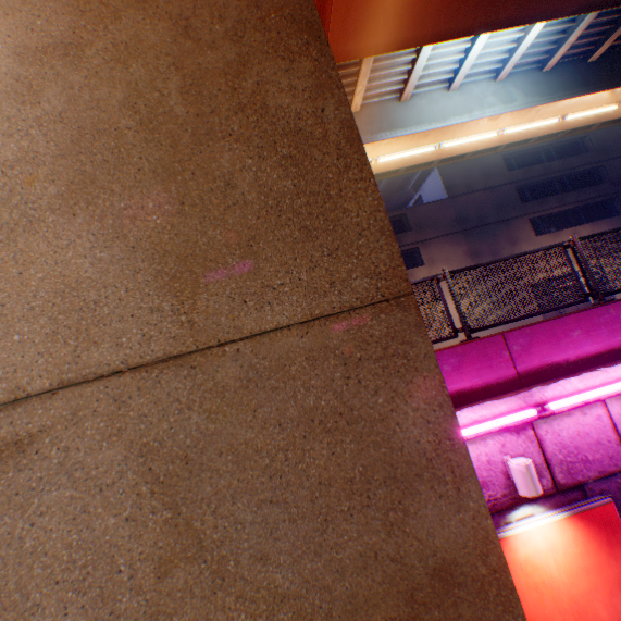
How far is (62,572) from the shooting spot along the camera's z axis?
0.92 metres

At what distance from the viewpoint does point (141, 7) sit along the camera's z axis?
1.25m

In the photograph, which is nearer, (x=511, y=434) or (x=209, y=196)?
(x=209, y=196)

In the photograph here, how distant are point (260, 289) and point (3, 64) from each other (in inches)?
48.8

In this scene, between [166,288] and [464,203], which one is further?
[464,203]

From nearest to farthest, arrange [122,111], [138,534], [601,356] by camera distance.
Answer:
1. [138,534]
2. [122,111]
3. [601,356]

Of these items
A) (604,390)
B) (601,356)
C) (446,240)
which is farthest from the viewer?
(446,240)

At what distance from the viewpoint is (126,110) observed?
1.17 meters

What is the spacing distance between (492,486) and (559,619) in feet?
5.56

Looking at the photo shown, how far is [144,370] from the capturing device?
1.02 meters

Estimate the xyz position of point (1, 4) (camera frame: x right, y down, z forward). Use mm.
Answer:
(-1148, -1136, 1217)

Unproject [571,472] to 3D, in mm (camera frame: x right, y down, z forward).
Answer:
(3736, 2317, 5219)

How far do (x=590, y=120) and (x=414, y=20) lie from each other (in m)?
11.2

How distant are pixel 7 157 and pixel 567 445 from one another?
22.3 ft

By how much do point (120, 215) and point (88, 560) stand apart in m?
0.99

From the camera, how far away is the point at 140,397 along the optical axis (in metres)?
1.01

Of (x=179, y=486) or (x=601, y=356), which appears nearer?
(x=179, y=486)

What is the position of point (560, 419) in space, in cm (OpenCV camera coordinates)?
(369, 160, 535)

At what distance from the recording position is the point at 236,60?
1238 mm

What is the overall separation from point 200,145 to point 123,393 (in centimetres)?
84

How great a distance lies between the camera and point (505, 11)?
783cm

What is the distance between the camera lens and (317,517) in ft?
3.24

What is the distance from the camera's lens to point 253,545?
962mm
